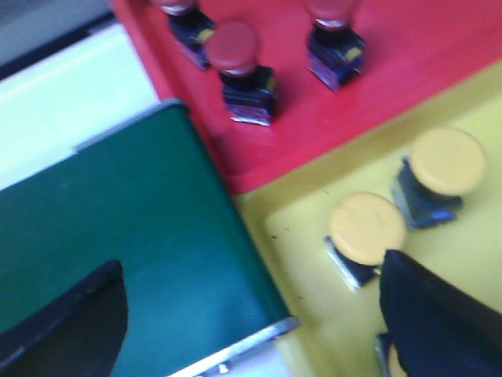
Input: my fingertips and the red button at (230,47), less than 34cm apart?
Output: Yes
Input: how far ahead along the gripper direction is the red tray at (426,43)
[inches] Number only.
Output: 9.7
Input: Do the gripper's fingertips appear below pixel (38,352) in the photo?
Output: No
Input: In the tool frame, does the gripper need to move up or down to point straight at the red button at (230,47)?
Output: up
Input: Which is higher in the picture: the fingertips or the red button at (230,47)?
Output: The red button at (230,47)
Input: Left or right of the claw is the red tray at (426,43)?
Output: right
